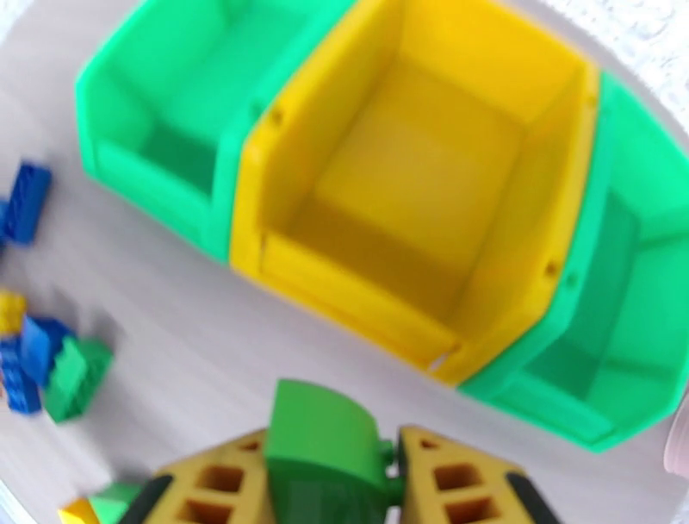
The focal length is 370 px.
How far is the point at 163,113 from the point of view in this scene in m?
0.202

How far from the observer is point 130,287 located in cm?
19.5

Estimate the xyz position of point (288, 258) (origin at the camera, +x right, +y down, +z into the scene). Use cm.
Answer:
(-2.2, -0.3, 14.8)

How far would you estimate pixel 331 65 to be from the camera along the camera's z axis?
123 millimetres

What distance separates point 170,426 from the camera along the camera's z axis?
18.6 cm

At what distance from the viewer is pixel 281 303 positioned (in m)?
0.193

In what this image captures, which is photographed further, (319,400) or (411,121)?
(411,121)

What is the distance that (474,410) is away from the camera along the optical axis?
0.607ft

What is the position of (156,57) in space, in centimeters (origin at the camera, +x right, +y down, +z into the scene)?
(-11.1, -12.5, 16.6)

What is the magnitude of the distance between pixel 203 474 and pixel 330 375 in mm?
128

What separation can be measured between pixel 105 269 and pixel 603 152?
0.285 m

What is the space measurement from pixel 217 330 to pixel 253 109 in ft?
0.405

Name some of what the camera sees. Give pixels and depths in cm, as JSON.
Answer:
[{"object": "small green plastic brick", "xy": [323, 448], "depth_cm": 6.9}]

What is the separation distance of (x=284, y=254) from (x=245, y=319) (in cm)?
6.3

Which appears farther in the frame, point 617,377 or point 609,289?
point 609,289

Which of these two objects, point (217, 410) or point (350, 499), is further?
point (217, 410)

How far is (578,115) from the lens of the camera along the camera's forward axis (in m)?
0.123

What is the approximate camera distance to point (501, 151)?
0.651ft
